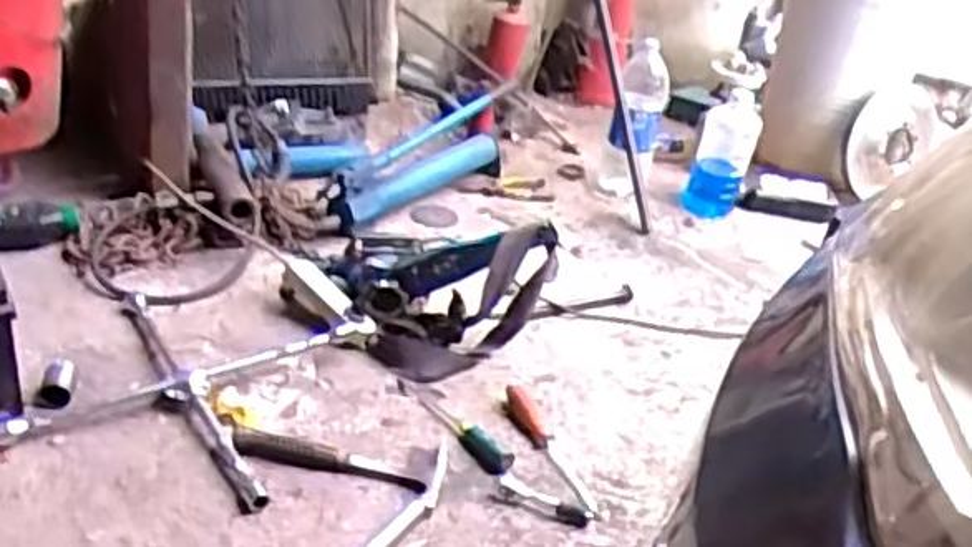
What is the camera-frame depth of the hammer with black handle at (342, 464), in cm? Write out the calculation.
Opposite edges: (233, 441), (424, 482)
Actual size across the line of sight ~ 25.8 cm
Apparent size = sqrt((424 - 233)**2 + (482 - 441)**2) = 195 px
Focal length ~ 1040 px
Distance from the camera = focal length * actual size / apparent size = 1040 * 25.8 / 195 = 137.6 cm
